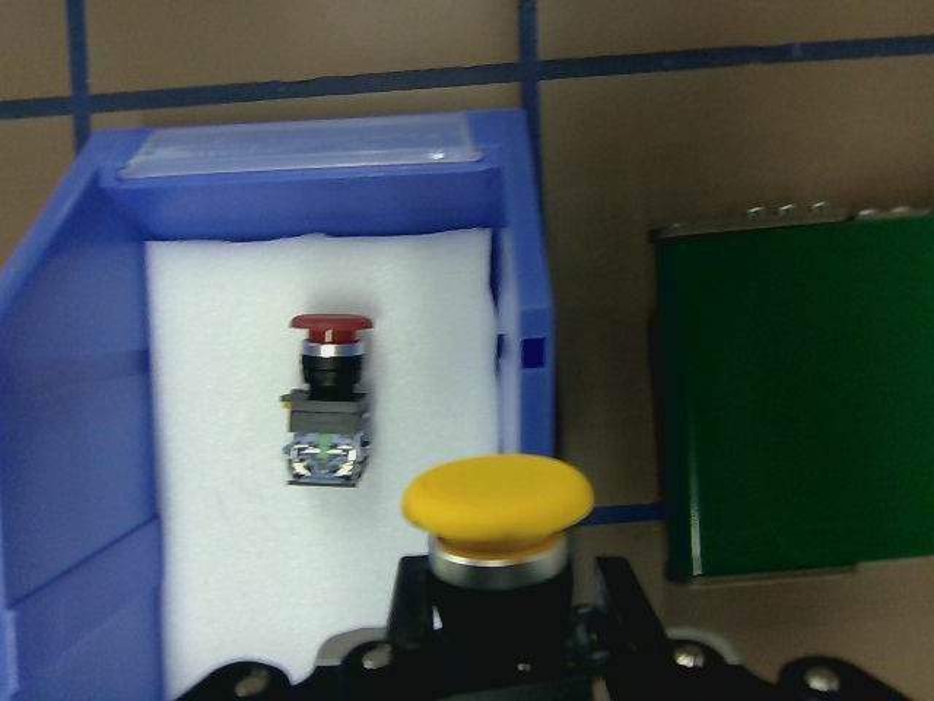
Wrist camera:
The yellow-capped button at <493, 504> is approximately 39 mm in width.
